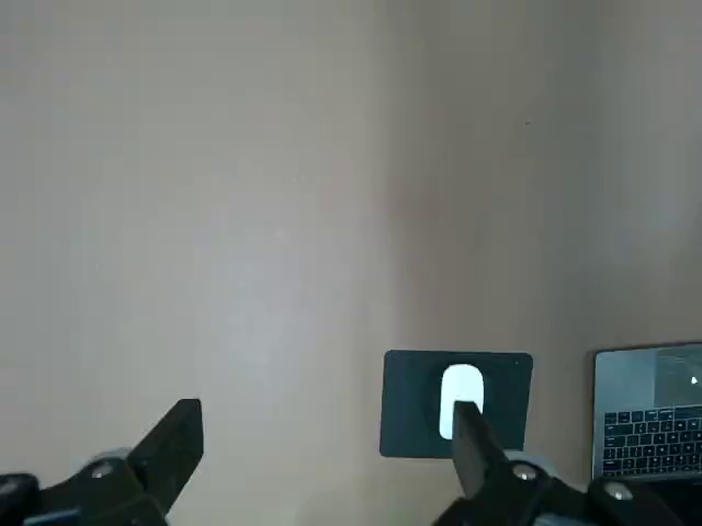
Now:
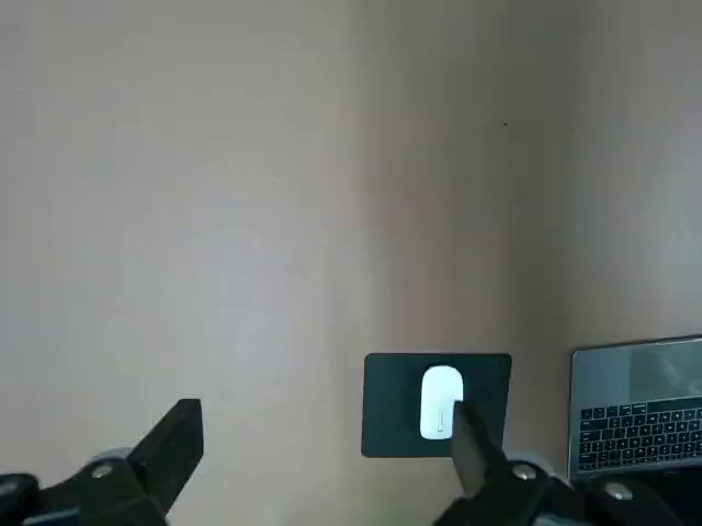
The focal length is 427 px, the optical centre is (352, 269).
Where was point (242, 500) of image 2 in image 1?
[260, 497]
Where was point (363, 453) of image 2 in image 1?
[381, 452]
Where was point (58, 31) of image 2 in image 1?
[99, 35]
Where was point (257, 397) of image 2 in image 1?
[276, 392]
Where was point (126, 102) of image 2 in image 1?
[159, 101]
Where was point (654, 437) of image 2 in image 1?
[682, 445]
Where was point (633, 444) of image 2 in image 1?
[660, 451]
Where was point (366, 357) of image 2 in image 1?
[385, 354]
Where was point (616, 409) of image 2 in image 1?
[642, 414]
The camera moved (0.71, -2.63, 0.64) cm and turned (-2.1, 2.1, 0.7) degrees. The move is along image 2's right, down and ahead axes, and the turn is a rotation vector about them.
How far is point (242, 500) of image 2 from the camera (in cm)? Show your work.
Same point in image 1: (260, 497)
Lens distortion: small
With the camera's turn undone = (260, 497) rotated by (2.1, -2.1, -0.7) degrees = (248, 480)
Disparity in y = 480 - 500 = -20 px
Pixels from centre = 480 - 269 = 211 px
Depth = (focal length * move down - pixels from centre * move ahead) / disparity = (427 * (-2.63) - 211 * 0.64) / (-20) = (-1123.01 - 135.04) / (-20) = -1258.05 / (-20) = 62.9 cm
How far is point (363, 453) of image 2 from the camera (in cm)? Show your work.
Same point in image 1: (381, 452)
Lens distortion: small
With the camera's turn undone = (381, 452) rotated by (2.1, -2.1, -0.7) degrees = (367, 433)
Disparity in y = 433 - 453 = -20 px
Pixels from centre = 433 - 269 = 164 px
Depth = (focal length * move down - pixels from centre * move ahead) / disparity = (427 * (-2.63) - 164 * 0.64) / (-20) = (-1123.01 - 104.96) / (-20) = -1227.97 / (-20) = 61.4 cm
